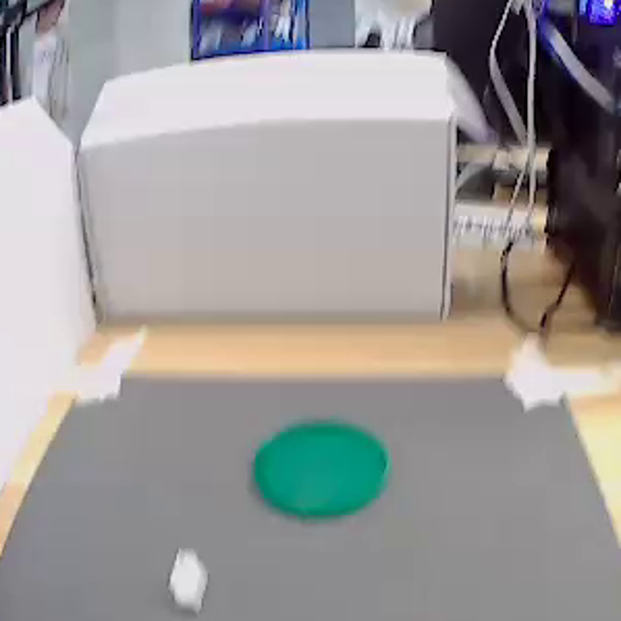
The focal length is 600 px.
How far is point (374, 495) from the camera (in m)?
0.340
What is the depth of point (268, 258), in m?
0.506
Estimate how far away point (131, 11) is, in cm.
361.9
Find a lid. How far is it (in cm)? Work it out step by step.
Location: (320, 468)
Endpoints: (252, 471), (389, 471)
Span in pixels = 389 - 252 = 137 px
Real span ≈ 8.6 cm
Depth = focal length · real span / span in pixels = 600 · 8.6 / 137 = 37.7 cm
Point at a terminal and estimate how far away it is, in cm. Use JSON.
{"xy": [187, 580], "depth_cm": 25.8}
